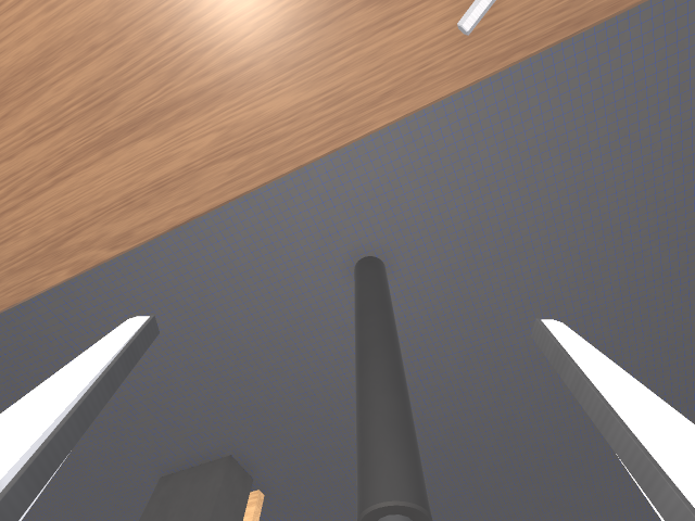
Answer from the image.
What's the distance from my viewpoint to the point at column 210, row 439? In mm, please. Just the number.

1324

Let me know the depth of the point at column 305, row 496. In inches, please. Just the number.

58.1

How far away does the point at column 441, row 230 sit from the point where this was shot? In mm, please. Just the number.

943

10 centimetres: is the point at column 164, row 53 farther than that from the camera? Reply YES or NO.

YES

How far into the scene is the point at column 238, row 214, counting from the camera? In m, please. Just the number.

0.930

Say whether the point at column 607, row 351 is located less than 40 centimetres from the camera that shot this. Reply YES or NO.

NO

